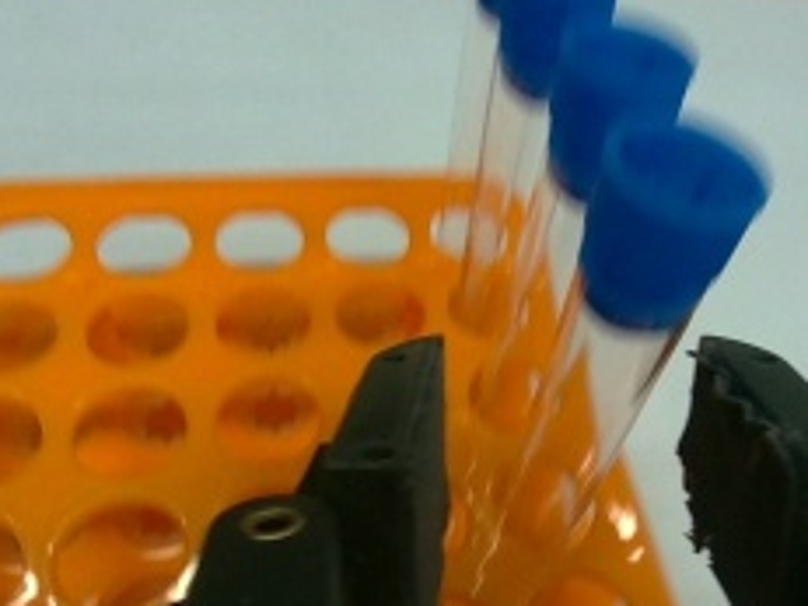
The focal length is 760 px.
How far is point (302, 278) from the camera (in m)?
0.154
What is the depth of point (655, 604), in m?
0.124
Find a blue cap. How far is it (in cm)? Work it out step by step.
Position in the image: (676, 197)
Opposite edges: (640, 328), (699, 130)
Size in the image = √((699 - 640)² + (328 - 130)²) = 207 px
Actual size ≈ 2.1 cm
Depth = focal length × actual size / size in the image = 760 × 2.1 / 207 = 7.7 cm
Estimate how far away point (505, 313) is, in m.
0.149
